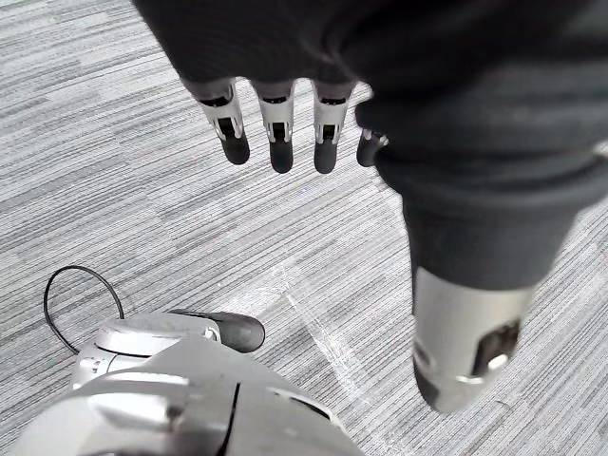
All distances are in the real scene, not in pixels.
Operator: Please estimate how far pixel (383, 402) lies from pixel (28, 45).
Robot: Approx. 109.9 centimeters.
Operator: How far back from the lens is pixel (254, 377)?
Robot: Approx. 19.2 centimeters.
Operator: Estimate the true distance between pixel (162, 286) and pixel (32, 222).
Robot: Approx. 27.8 centimeters.
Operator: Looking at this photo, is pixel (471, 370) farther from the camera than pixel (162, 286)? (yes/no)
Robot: No.
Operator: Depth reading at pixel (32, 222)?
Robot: Approx. 55.0 centimeters.
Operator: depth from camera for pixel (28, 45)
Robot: Approx. 64.3 centimeters.
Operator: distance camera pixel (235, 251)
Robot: Approx. 59.0 centimeters.
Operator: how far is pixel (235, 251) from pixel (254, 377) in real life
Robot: Approx. 42.1 centimeters.
